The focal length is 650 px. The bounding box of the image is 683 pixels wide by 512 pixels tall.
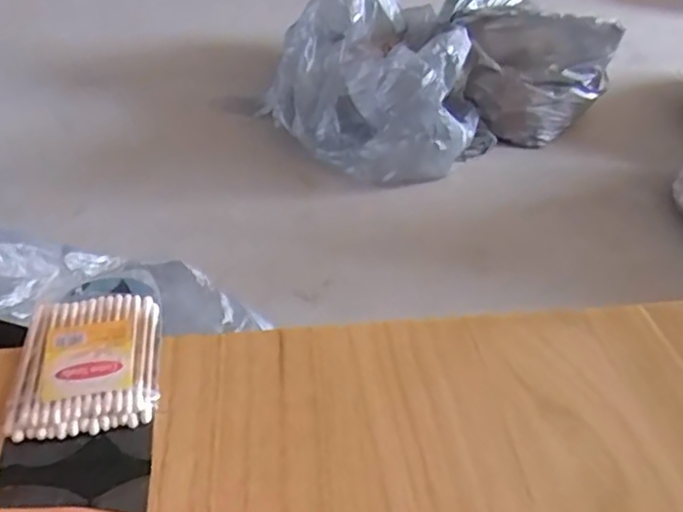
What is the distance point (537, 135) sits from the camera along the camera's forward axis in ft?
4.606

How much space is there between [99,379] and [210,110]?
1.353 meters

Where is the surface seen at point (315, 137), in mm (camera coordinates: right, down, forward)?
(-54, -244, 1323)

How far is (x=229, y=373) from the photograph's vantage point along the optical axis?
0.310 m

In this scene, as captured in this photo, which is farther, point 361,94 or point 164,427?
point 361,94

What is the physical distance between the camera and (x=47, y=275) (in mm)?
718

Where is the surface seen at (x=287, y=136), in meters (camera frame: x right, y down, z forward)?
(-0.118, -0.262, 1.408)

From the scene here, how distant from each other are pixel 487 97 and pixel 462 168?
6.66 inches

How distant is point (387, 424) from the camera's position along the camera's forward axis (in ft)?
0.972

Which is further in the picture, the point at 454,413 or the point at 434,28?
the point at 434,28

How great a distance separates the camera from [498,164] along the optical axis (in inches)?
55.07

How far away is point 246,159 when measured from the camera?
4.599 feet

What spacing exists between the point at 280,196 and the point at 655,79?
1086 millimetres

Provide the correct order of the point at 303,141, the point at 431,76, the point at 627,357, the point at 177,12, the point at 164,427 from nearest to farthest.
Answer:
the point at 164,427, the point at 627,357, the point at 431,76, the point at 303,141, the point at 177,12

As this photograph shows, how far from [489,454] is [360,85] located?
1.127 meters

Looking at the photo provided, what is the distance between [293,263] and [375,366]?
2.698ft

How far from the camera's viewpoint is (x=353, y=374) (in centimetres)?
31.8

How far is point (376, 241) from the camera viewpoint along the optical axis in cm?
121.9

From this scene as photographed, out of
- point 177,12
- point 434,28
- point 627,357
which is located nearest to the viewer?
point 627,357

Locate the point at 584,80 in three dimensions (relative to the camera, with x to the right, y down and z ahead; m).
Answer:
(0.531, -0.386, 1.430)

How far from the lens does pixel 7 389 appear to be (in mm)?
290

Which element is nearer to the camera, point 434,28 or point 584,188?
point 584,188

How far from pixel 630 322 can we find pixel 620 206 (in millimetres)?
1010
